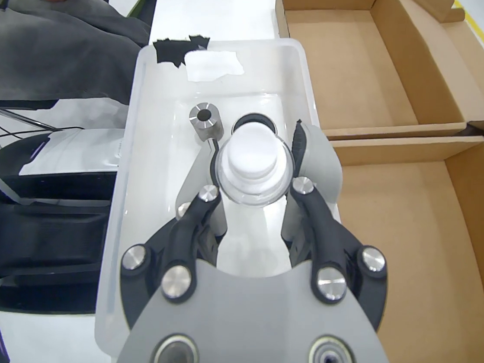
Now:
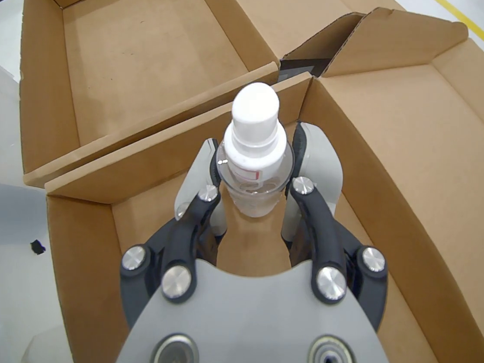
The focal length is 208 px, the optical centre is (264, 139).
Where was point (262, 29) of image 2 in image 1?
[455, 98]
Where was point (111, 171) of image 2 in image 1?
[360, 150]
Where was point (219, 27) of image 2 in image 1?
[395, 72]
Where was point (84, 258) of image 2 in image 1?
hidden
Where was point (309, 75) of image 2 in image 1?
[483, 140]
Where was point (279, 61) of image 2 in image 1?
[466, 123]
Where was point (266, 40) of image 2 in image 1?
[459, 107]
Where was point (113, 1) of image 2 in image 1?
[317, 21]
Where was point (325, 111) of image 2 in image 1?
[481, 164]
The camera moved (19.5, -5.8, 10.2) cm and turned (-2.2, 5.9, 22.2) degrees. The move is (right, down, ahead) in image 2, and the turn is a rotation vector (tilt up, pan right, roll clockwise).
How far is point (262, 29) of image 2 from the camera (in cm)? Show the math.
In image 1: (455, 98)
Lens distortion: too large to triangulate
Depth by eye ≈ 18.3 cm
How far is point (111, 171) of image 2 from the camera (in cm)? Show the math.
In image 1: (360, 150)
Lens distortion: small
Without the rotation = (360, 150) rotated by (2.2, -5.9, -22.2) degrees = (331, 110)
Parallax in x = 331 - 111 = 220 px
Pixels from centre = 331 - 264 = 67 px
Depth = (focal length · move right - pixels from centre · move ahead) / parallax = (208 · 19.5 - 67 · 10.2) / 220 = (4056 - 683.4) / 220 = 3372.6 / 220 = 15.3 cm
